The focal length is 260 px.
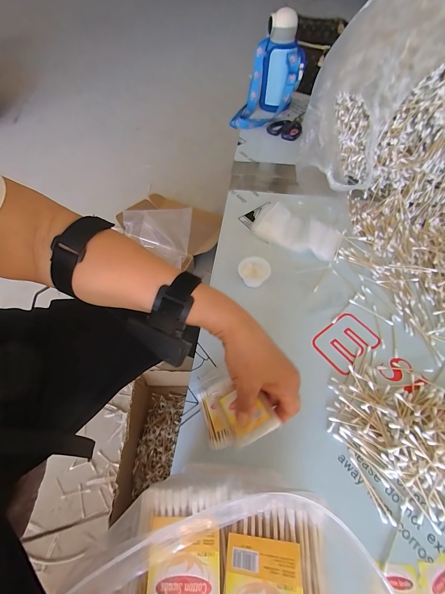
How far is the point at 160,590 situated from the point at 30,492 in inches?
11.88

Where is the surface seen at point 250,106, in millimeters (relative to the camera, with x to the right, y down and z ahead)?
(90, -604, 835)

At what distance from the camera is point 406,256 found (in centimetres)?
48.6

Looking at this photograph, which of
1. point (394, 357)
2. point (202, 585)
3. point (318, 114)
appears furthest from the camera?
point (318, 114)

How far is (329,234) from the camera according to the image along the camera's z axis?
0.505m

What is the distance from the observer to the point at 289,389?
0.848 feet

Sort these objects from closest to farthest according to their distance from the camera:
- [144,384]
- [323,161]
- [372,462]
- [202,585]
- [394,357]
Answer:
1. [202,585]
2. [372,462]
3. [394,357]
4. [323,161]
5. [144,384]

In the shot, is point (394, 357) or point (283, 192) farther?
point (283, 192)

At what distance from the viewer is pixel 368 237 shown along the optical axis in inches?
19.51

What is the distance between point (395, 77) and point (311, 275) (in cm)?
36.7

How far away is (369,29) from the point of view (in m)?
0.471

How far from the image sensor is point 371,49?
0.476 m

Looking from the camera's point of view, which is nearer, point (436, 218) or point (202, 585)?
point (202, 585)

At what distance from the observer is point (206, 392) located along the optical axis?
35.0 centimetres

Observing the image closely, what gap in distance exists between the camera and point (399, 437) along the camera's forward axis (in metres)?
0.310

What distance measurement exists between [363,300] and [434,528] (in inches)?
11.41

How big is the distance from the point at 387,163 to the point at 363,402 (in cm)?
43.3

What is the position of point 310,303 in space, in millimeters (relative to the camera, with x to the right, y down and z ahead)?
(147, 11, 438)

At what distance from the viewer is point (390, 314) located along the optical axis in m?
0.423

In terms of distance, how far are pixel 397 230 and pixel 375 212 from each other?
5.5cm

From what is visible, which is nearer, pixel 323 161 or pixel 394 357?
pixel 394 357

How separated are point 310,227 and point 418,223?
0.224 meters

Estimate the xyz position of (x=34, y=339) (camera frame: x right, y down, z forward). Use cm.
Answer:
(-25.9, 5.8, 36.3)
